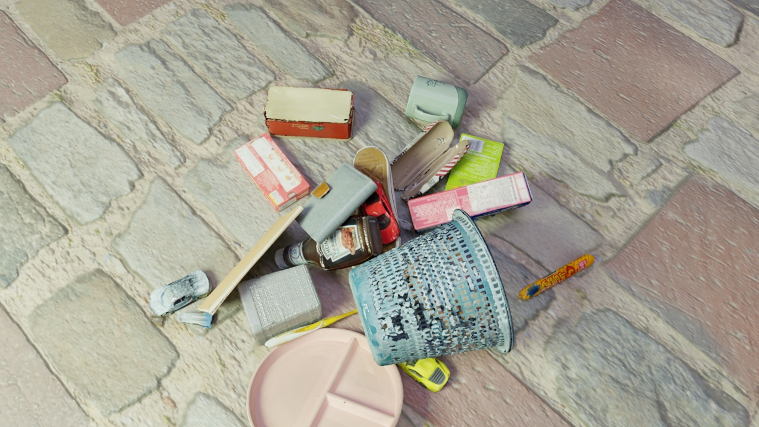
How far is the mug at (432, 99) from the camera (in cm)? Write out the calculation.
Opposite edges: (408, 97), (463, 113)
Actual size ≈ 10.9 cm
Apparent size = √((463 − 408)² + (113 − 97)²) = 57 px
Focal length ≈ 540 px
Depth = focal length × actual size ÷ apparent size = 540 × 10.9 ÷ 57 = 103.3 cm
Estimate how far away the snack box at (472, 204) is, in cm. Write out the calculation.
Opposite edges: (411, 217), (528, 187)
Actual size ≈ 21.2 cm
Apparent size = √((528 − 411)² + (217 − 187)²) = 121 px
Depth = focal length × actual size ÷ apparent size = 540 × 21.2 ÷ 121 = 94.6 cm
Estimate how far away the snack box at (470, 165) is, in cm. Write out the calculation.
Opposite edges: (465, 133), (450, 189)
Actual size ≈ 11.0 cm
Apparent size = √((465 − 450)² + (189 − 133)²) = 58 px
Depth = focal length × actual size ÷ apparent size = 540 × 11.0 ÷ 58 = 102.4 cm
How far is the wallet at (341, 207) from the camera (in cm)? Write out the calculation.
Opposite edges: (362, 173), (305, 231)
Actual size ≈ 13.2 cm
Apparent size = √((362 − 305)² + (231 − 173)²) = 81 px
Depth = focal length × actual size ÷ apparent size = 540 × 13.2 ÷ 81 = 88.0 cm
